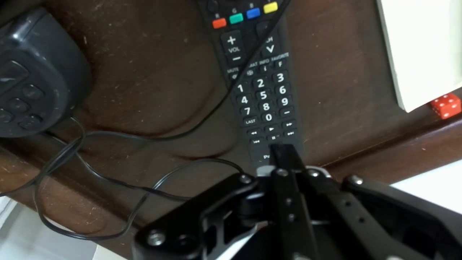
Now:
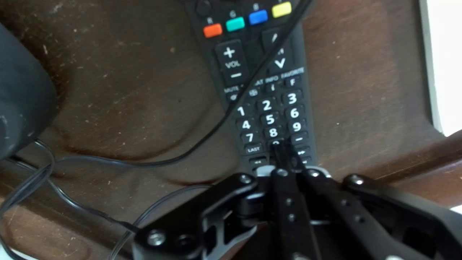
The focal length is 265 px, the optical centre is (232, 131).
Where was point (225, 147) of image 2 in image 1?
[227, 123]
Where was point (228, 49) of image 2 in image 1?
[230, 37]
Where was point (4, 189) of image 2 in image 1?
[38, 162]
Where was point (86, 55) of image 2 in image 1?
[117, 44]
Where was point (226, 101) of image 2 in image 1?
[228, 80]
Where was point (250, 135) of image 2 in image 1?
[248, 109]
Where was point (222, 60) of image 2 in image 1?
[226, 46]
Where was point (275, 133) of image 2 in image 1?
[267, 107]
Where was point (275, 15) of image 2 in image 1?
[265, 11]
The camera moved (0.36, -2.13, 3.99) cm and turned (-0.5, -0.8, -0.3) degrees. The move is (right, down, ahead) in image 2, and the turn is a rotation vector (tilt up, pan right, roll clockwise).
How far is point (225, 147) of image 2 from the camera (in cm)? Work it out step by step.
In image 1: (227, 123)
Lens distortion: small
Corrected for the turn = (227, 123) rotated by (0.5, 0.8, 0.3) degrees = (231, 121)
Shift in y = 121 - 147 = -26 px
Pixels from centre = 121 - 131 = -10 px
Depth = (focal length * move down - pixels from centre * move ahead) / shift = (265 * (-2.13) - (-10) * 3.99) / (-26) = (-564.45 - (-39.9)) / (-26) = -524.55 / (-26) = 20.2 cm
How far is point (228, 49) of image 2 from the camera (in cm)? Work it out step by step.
In image 1: (230, 37)
Lens distortion: small
Corrected for the turn = (230, 37) rotated by (0.5, 0.8, 0.3) degrees = (234, 34)
Shift in y = 34 - 49 = -15 px
Pixels from centre = 34 - 131 = -97 px
Depth = (focal length * move down - pixels from centre * move ahead) / shift = (265 * (-2.13) - (-97) * 3.99) / (-15) = (-564.45 - (-387.03)) / (-15) = -177.42 / (-15) = 11.8 cm
